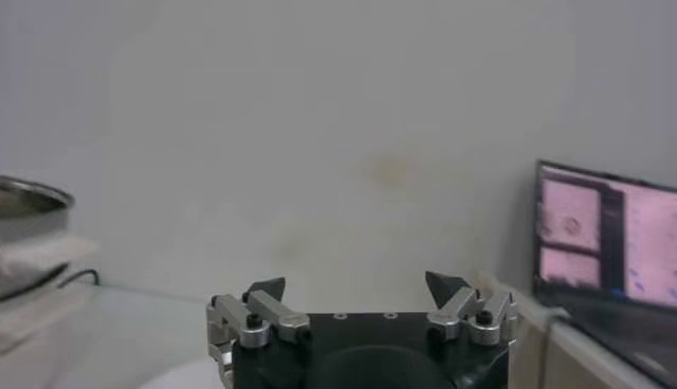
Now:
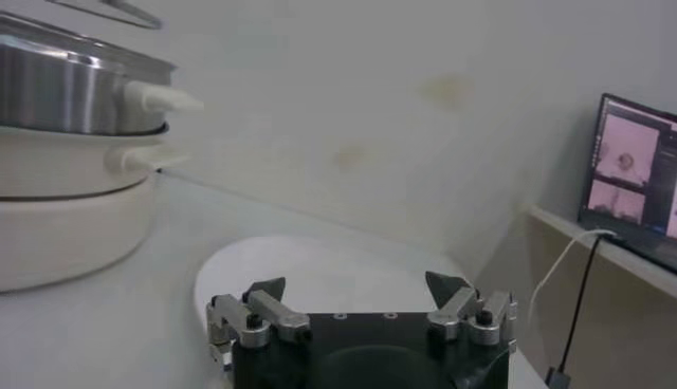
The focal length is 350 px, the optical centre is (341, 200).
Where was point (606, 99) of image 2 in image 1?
[541, 165]
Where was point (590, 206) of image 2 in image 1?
[543, 276]
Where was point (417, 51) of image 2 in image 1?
[348, 138]
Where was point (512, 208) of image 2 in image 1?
[470, 282]
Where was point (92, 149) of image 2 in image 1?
out of view
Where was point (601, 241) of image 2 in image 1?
[553, 324]
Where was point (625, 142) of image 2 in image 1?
[567, 205]
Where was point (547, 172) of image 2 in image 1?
[499, 241]
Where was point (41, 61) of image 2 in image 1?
out of view
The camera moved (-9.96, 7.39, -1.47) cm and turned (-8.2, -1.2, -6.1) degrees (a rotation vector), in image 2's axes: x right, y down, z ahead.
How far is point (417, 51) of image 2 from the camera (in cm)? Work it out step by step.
Match in image 1: (348, 138)
Lens distortion: small
With the camera's turn undone = (348, 138) rotated by (8.2, 1.2, 6.1) degrees = (365, 86)
Parallax in x = 365 − 417 = -52 px
Pixels from centre = 365 − 341 = 24 px
Depth = (focal length × move right − pixels from centre × move ahead) ÷ parallax = (350 × (-9.96) − 24 × (-1.47)) ÷ (-52) = (-3486 − (-35.28)) ÷ (-52) = -3450.72 ÷ (-52) = 66.4 cm
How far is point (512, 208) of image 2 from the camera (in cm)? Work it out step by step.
Match in image 1: (470, 282)
Lens distortion: small
With the camera's turn undone = (470, 282) rotated by (8.2, 1.2, 6.1) degrees = (468, 244)
Parallax in x = 468 − 512 = -44 px
Pixels from centre = 468 − 341 = 127 px
Depth = (focal length × move right − pixels from centre × move ahead) ÷ parallax = (350 × (-9.96) − 127 × (-1.47)) ÷ (-44) = (-3486 − (-186.69)) ÷ (-44) = -3299.31 ÷ (-44) = 75.0 cm
